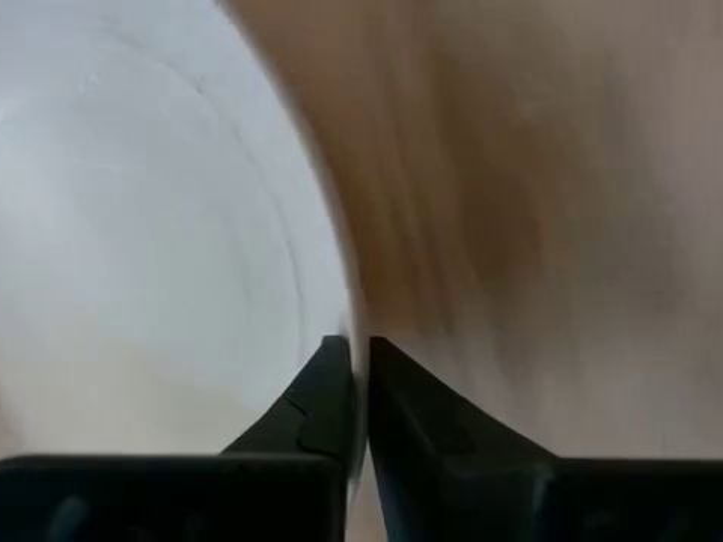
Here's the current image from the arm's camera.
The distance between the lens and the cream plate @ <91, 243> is 14.4 cm.
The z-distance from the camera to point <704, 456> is 11.0 cm.
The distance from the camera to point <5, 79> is 13.7 cm.
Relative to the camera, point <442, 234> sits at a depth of 11.4 cm.
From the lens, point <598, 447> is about 11.6 cm away.
